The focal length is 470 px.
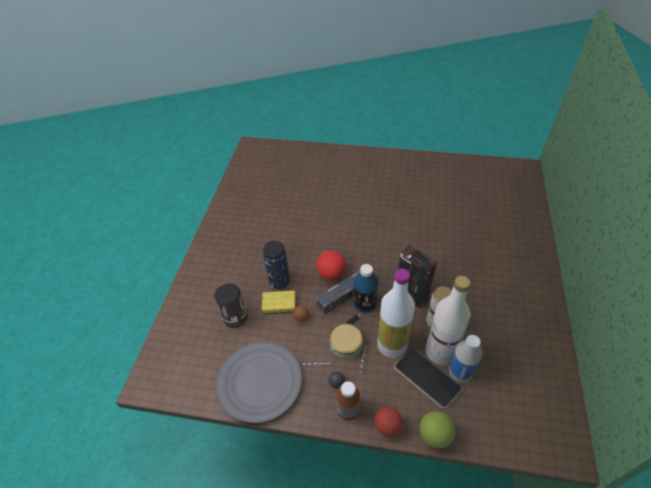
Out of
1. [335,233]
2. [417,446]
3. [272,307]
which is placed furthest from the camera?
[335,233]

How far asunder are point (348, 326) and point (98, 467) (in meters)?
1.120

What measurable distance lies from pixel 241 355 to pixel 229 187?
2.169 feet

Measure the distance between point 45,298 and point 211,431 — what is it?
104.2cm

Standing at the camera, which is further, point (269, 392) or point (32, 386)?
point (32, 386)

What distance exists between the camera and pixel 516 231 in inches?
57.50

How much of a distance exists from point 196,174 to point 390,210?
1495 millimetres

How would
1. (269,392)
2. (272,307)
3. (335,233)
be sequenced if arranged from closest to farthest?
(269,392) → (272,307) → (335,233)

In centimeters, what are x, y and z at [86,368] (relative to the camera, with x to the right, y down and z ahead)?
(-96.6, 50.2, 191.0)

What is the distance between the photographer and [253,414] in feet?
3.624

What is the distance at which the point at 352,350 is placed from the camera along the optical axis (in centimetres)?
117.9

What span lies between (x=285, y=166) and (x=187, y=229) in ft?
2.974

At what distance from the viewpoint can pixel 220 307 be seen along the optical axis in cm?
119.5

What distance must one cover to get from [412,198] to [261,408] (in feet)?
2.737

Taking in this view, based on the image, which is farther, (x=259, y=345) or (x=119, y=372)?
(x=119, y=372)

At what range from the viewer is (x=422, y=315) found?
1276mm

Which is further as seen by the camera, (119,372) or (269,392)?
(119,372)

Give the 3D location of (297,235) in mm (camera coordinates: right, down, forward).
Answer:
(-88, -27, 1483)

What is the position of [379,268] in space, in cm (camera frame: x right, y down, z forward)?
(15.9, 7.3, 138.5)

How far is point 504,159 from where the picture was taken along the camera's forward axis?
1682 millimetres

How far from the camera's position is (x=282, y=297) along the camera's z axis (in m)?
1.302

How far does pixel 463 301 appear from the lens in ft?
3.315

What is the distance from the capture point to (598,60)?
1249mm
